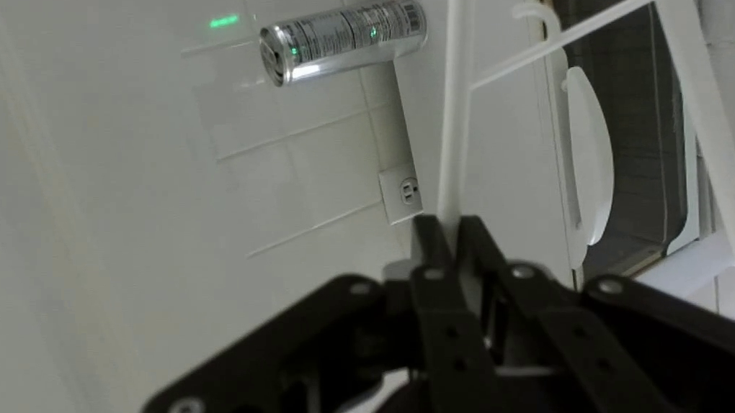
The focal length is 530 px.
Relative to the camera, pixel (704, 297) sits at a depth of 60 centimeters.
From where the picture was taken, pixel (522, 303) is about 11 centimeters away.
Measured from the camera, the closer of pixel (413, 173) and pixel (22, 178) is pixel (22, 178).
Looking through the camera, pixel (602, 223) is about 44 centimeters away.
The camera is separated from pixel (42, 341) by 51 centimeters.
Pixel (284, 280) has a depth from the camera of 62 centimeters.
